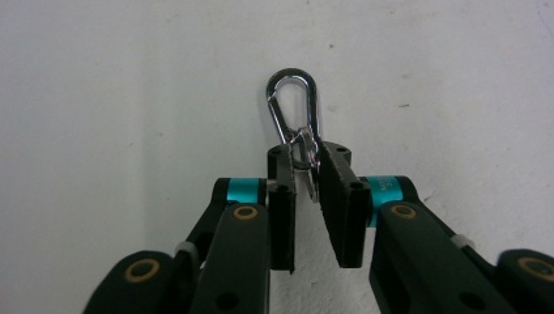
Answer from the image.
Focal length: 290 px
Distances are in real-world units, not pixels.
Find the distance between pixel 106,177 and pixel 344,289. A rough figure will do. 0.12 m.
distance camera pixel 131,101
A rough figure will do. 0.14 m.
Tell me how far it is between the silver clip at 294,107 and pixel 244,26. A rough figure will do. 0.05 m.
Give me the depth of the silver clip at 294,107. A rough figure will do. 0.13 m.
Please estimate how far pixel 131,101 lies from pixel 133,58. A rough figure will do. 0.02 m.
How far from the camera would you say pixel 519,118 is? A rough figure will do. 0.13 m.
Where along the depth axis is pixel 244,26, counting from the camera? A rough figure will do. 0.14 m.
